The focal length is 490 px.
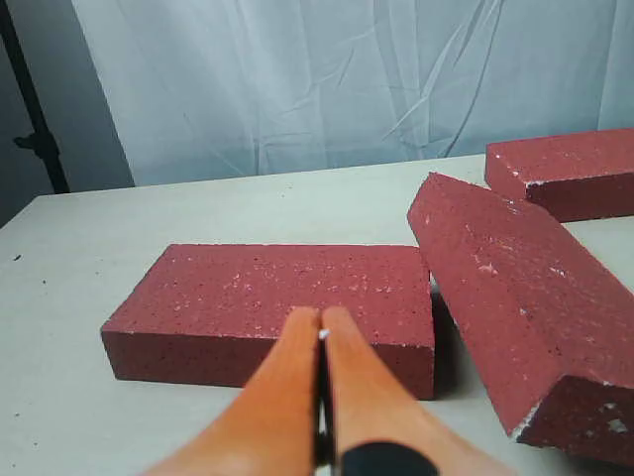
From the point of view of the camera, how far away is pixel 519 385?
22.9 centimetres

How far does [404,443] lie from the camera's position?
6.4 centimetres

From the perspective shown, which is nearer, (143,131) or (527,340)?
(527,340)

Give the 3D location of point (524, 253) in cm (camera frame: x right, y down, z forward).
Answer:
(12.8, 2.3, 30.1)

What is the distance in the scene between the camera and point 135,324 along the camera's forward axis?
354 millimetres

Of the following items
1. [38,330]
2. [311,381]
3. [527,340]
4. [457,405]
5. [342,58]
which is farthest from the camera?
[342,58]

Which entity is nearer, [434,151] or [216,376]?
[216,376]

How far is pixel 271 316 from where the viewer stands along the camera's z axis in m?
0.35

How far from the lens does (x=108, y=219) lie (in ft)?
2.04

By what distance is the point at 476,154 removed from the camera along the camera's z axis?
75.2cm

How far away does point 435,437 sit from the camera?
0.217 ft

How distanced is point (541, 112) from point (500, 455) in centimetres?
56.8

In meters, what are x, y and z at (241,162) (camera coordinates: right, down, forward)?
(-0.116, -0.084, 0.761)

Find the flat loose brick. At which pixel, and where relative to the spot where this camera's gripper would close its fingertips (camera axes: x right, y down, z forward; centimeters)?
(278, 297), offset (-2.9, 2.9, 24.7)

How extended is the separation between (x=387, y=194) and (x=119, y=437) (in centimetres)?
39.1

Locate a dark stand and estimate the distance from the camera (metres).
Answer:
[36, 119], 0.731 metres

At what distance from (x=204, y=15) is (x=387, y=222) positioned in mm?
374

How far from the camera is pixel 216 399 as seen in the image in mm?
347

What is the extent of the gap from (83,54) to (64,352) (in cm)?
47.7
